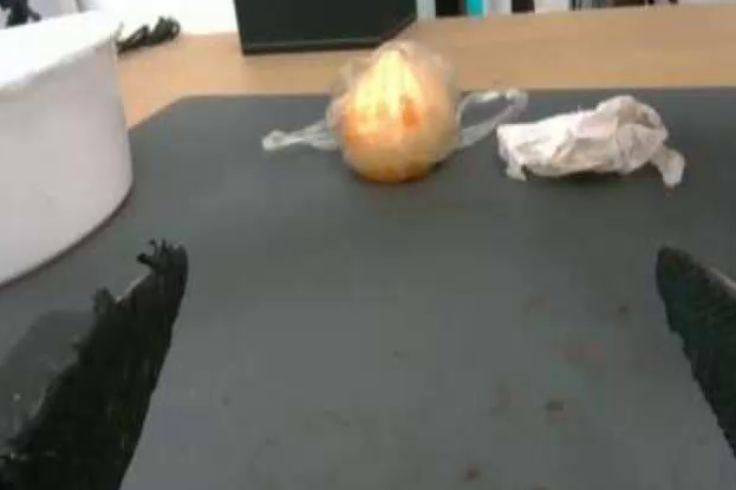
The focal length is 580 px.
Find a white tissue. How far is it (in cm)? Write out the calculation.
Position in the image: (617, 137)
Edges: (497, 135), (665, 141)
Span in pixels = √((665 − 497)² + (141 − 135)²) = 168 px
Real span ≈ 9.7 cm
Depth = focal length × real span / span in pixels = 580 × 9.7 / 168 = 33.5 cm
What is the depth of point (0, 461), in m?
0.071
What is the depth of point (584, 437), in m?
0.203
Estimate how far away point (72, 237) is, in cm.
37.2
